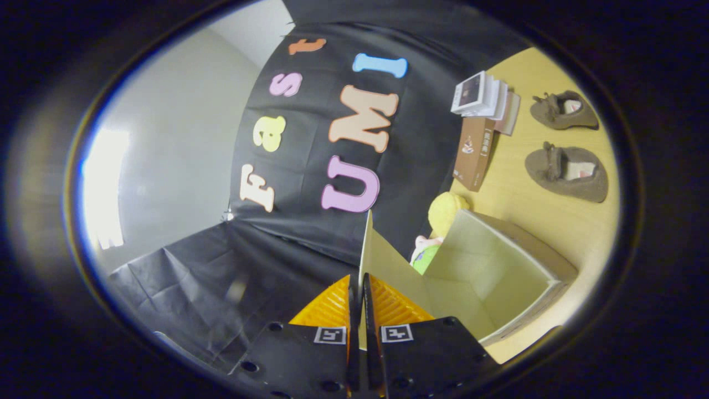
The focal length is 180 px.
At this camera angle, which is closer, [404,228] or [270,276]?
[270,276]

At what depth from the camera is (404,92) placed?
736 mm

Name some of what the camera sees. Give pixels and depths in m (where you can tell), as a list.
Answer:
- brown carton (473, 153): 0.495 m
- soft toy (440, 228): 0.594 m
- wooden table (559, 222)

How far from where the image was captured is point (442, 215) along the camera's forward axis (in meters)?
0.568

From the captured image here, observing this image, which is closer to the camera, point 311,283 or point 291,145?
point 311,283

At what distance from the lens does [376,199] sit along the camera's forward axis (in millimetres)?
952

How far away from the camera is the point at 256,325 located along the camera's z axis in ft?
1.543

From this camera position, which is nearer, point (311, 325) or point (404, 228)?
point (311, 325)

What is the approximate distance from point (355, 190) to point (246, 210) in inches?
29.79

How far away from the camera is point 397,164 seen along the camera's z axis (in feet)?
2.886

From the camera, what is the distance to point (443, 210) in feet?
1.853

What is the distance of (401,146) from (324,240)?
73.5 centimetres

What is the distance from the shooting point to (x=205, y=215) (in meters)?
1.119

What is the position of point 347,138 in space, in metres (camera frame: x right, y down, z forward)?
(-0.057, -0.394, 0.862)

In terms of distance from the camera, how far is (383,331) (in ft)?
0.212

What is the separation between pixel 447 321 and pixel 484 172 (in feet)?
1.849

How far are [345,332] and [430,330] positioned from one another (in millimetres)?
39

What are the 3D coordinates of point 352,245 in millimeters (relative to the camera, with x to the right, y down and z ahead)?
(-40, 260, 1032)
